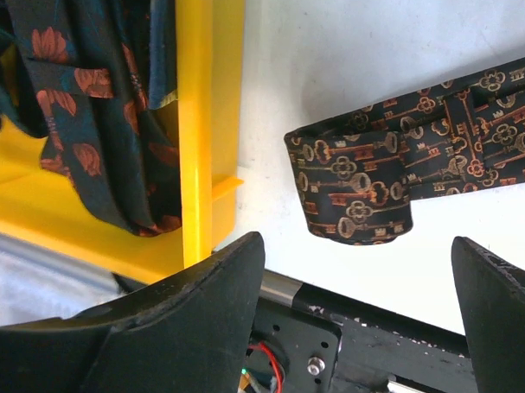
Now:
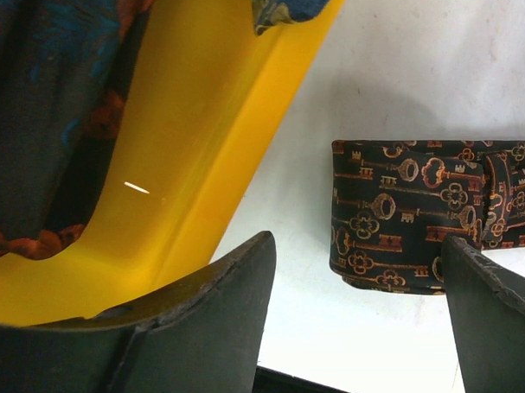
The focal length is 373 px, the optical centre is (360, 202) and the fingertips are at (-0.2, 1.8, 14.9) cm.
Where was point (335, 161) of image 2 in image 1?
[290, 150]
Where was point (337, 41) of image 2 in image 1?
[284, 49]
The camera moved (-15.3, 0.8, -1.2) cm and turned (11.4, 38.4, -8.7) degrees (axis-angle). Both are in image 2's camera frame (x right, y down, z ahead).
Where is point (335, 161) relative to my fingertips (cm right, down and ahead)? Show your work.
Match in image 1: (290, 150)
Lens distortion: small
Without the rotation = (290, 150) rotated by (-11.4, -38.4, 8.7) degrees = (-56, 180)
Shift in x = -56 - 335 = -391 px
Pixels from centre = -56 - 360 = -416 px
Depth = (focal length * move right - pixels from centre * move ahead) / shift = (373 * (-15.3) - (-416) * (-1.2)) / (-391) = (-5706.9 - 499.2) / (-391) = -6206.1 / (-391) = 15.9 cm
Right of the camera = (x - centre x) * depth / focal length = (335 - 360) * 15.9 / 373 = -1.1 cm
Down from the camera = (y - centre y) * depth / focal length = (161 - 202) * 15.9 / 373 = -1.7 cm
Offset = (right, down, depth) - fingertips = (-1.1, -1.7, 15.9) - (-0.2, 1.8, 14.9) = (-0.9, -3.5, 1.0) cm
Is that point where the fingertips would close? no
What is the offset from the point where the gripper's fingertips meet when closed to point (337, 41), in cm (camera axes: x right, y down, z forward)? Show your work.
Match in image 1: (284, 49)
Lens distortion: small
Without the rotation = (284, 49) rotated by (-11.4, -38.4, 8.7) degrees = (-22, 48)
Shift in x = -22 - 337 = -359 px
Pixels from centre = -22 - 360 = -382 px
Depth = (focal length * move right - pixels from centre * move ahead) / shift = (373 * (-15.3) - (-382) * (-1.2)) / (-359) = (-5706.9 - 458.4) / (-359) = -6165.3 / (-359) = 17.2 cm
Right of the camera = (x - centre x) * depth / focal length = (337 - 360) * 17.2 / 373 = -1.1 cm
Down from the camera = (y - centre y) * depth / focal length = (41 - 202) * 17.2 / 373 = -7.4 cm
Offset = (right, down, depth) - fingertips = (-1.1, -7.4, 17.2) - (-0.2, 1.8, 14.9) = (-0.9, -9.2, 2.3) cm
Is that point where the fingertips would close? no
